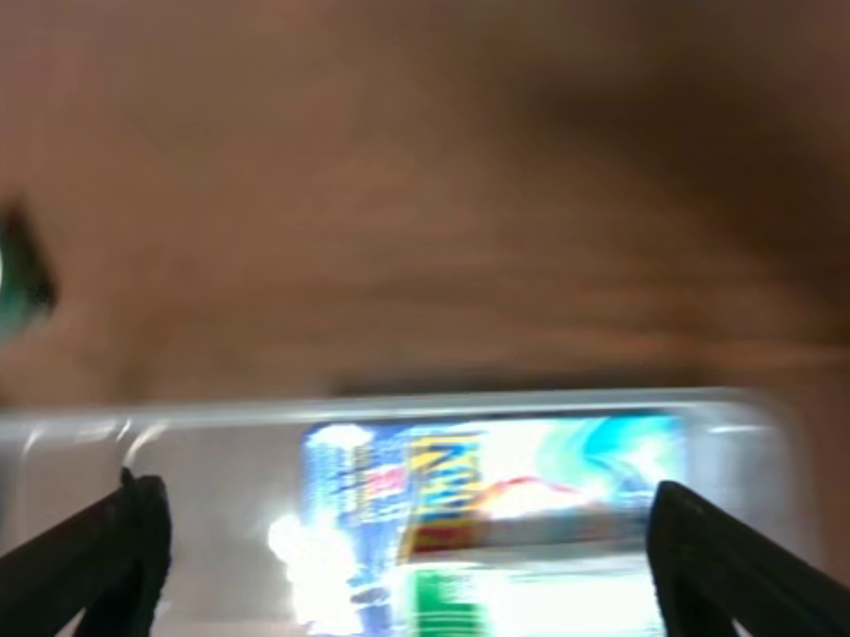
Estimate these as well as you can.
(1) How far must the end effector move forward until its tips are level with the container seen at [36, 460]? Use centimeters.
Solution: 19.1 centimeters.
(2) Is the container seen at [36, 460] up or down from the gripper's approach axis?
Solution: Down.
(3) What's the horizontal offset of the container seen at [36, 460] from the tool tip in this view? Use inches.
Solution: Left: 8.5 inches.
